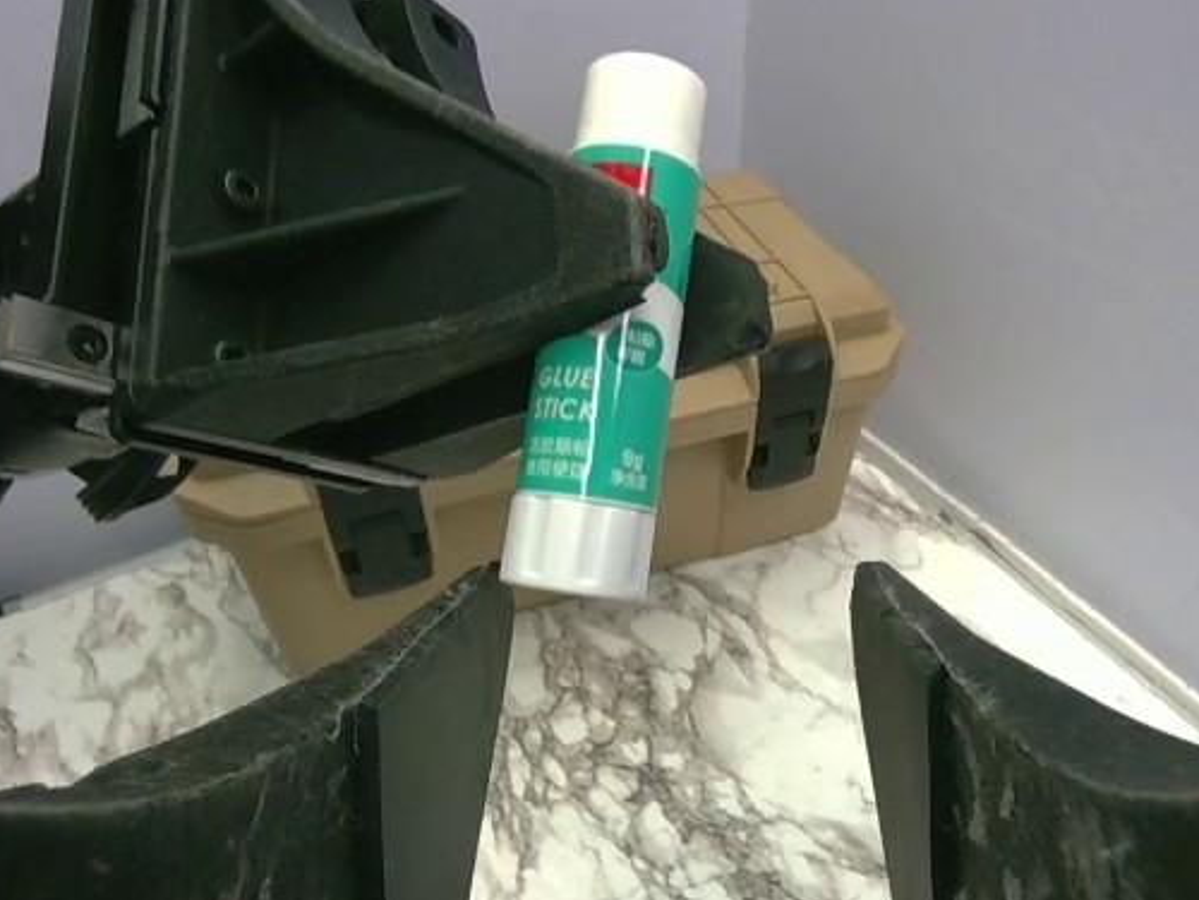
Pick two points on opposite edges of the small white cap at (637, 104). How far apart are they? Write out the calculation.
True span ~ 1.6 cm
Endpoints: (585, 96), (701, 115)
Span in pixels = sqrt((701 - 585)**2 + (115 - 96)**2) = 118 px
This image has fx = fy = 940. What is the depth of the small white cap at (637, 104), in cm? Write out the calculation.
Depth = focal length * true span / span in pixels = 940 * 1.6 / 118 = 12.7 cm
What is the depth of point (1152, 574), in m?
0.66
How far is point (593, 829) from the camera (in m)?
0.55
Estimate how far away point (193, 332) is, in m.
0.14
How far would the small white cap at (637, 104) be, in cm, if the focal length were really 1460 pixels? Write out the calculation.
Depth = focal length * true span / span in pixels = 1460 * 1.6 / 118 = 19.8 cm
